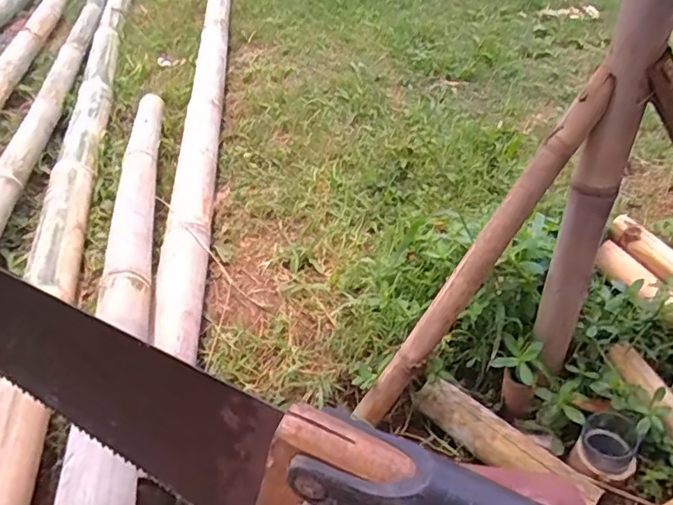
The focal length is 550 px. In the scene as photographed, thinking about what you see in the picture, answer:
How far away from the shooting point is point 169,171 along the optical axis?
1.244 metres

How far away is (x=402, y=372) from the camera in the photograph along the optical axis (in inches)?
29.53

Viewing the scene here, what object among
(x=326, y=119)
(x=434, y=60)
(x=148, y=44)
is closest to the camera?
(x=326, y=119)

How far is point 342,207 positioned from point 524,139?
0.486 metres

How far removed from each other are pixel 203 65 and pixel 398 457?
4.990ft

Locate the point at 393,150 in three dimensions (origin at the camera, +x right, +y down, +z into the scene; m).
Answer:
(0.126, -0.223, 1.198)

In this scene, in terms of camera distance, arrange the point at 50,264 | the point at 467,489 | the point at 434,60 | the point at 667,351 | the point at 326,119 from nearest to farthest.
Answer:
the point at 467,489 → the point at 667,351 → the point at 50,264 → the point at 326,119 → the point at 434,60

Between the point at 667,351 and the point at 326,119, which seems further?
the point at 326,119

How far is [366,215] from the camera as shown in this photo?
42.06 inches

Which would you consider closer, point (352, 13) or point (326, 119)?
point (326, 119)

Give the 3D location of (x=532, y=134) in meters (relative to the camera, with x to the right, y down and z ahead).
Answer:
(0.468, -0.281, 1.283)

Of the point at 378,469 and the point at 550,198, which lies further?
the point at 550,198

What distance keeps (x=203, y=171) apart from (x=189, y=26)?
1153 millimetres

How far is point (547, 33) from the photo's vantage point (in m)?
1.766

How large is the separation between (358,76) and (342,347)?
933 millimetres

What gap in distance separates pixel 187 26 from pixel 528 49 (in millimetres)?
1192

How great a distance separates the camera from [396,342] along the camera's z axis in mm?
832

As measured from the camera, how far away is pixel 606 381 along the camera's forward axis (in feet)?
2.481

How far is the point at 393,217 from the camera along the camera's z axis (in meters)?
1.057

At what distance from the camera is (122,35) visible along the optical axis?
1.851 m

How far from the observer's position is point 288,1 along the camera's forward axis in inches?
80.29

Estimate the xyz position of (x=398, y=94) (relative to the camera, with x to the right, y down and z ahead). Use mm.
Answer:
(168, -425, 1472)

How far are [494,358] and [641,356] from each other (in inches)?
9.77
